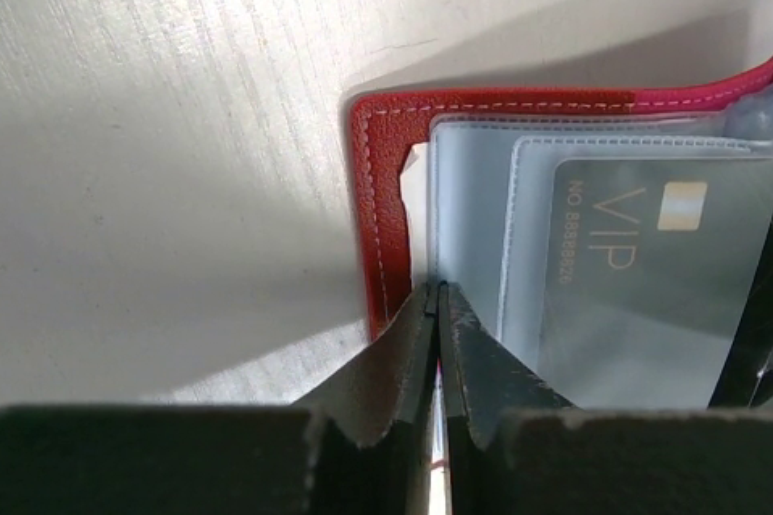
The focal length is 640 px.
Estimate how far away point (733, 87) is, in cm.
13.5
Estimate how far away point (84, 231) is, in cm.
10.3
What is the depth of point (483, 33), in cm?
13.5
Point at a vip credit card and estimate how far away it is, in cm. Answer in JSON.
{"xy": [654, 238], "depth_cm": 13.4}
